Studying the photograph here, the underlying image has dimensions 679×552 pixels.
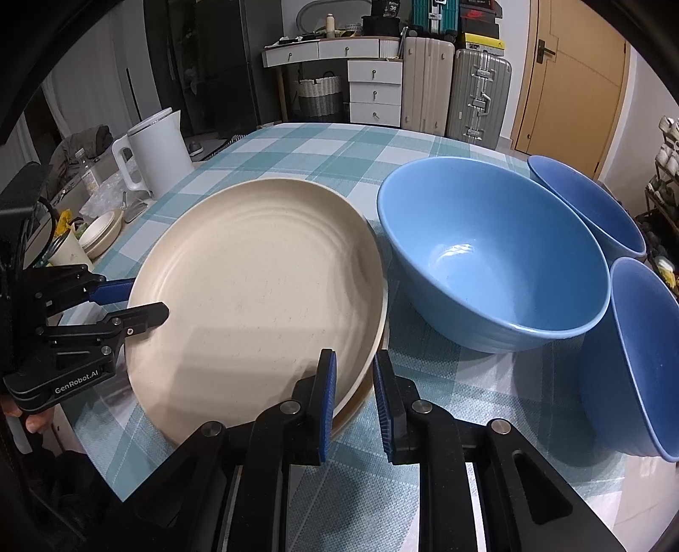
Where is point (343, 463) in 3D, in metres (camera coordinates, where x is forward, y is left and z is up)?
(0.147, 0.006, -0.113)

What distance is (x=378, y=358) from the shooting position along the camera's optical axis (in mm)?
102

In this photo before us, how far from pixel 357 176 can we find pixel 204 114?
9.355 feet

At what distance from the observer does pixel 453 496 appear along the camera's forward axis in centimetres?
4.0

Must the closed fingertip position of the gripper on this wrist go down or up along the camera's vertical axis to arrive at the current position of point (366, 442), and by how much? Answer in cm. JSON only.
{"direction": "down", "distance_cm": 6.5}

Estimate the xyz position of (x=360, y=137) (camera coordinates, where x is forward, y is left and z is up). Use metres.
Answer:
(0.469, -0.018, 0.323)

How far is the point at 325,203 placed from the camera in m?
0.167

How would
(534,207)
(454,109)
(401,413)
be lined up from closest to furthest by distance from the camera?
(401,413) < (534,207) < (454,109)

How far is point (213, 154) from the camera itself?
1.767 meters

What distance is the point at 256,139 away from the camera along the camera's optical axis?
1.675 ft

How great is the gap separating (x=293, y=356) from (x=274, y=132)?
1.984ft

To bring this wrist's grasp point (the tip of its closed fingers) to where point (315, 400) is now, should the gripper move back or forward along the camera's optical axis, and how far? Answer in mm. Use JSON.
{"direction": "back", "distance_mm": 52}

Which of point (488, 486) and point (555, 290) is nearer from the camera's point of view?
point (488, 486)

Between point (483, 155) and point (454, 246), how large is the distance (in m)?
0.363

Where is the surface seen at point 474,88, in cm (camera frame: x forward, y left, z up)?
(119.9, -83.0, 138.5)

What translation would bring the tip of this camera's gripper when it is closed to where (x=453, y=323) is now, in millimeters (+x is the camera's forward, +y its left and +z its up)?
(6, -55, 20)

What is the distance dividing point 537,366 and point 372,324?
169 mm

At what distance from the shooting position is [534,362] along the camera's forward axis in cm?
18.4

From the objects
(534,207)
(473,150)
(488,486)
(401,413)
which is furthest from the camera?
(473,150)

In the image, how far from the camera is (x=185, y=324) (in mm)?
143

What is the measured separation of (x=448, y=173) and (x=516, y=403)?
0.204 m

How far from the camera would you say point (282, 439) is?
6.0 cm

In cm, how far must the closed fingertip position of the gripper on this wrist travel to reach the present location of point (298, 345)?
3.2

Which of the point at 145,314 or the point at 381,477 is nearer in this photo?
the point at 145,314

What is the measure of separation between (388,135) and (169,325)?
20.91 inches

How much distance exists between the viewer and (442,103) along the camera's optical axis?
4.584 ft
